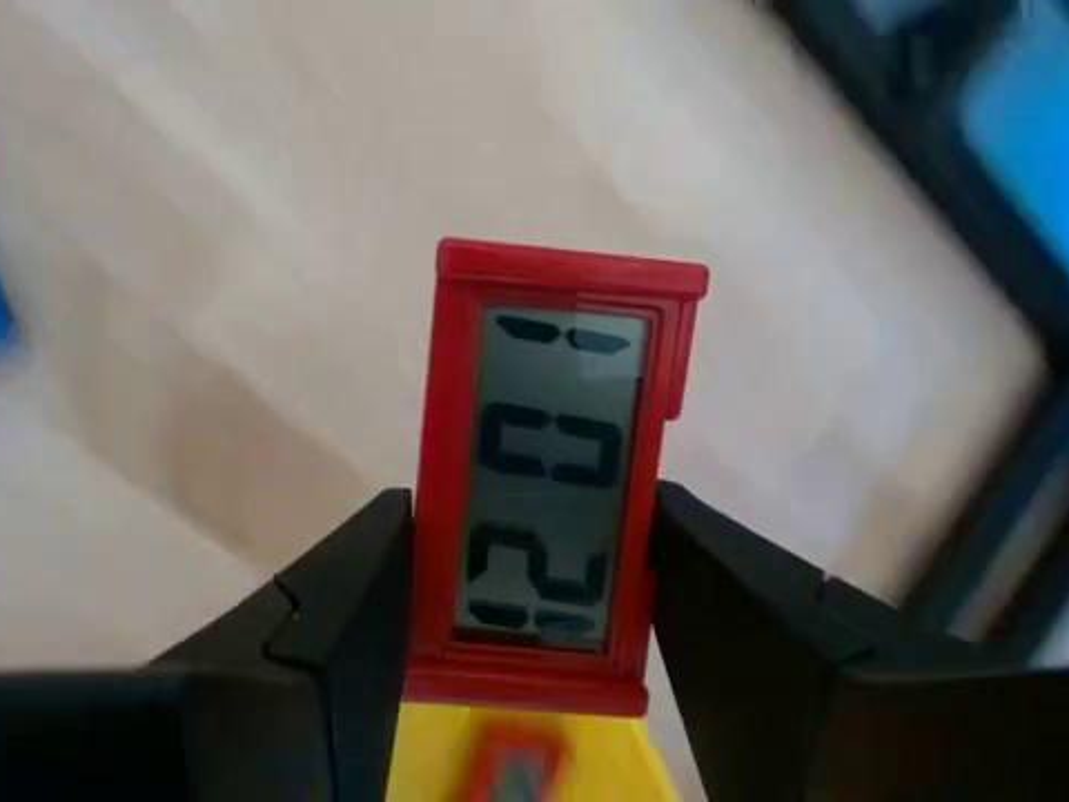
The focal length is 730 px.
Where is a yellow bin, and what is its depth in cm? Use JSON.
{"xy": [611, 767], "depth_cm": 25.2}
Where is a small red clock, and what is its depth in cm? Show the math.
Pixel: (562, 333)
Edges: (528, 704), (574, 252)
Span in pixels = sqrt((574 - 528)**2 + (704 - 252)**2) = 454 px
Physical span ~ 5.9 cm
Depth = focal length * physical span / span in pixels = 730 * 5.9 / 454 = 9.5 cm
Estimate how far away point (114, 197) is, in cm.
22.6
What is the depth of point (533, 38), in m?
0.259
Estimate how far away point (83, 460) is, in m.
0.230
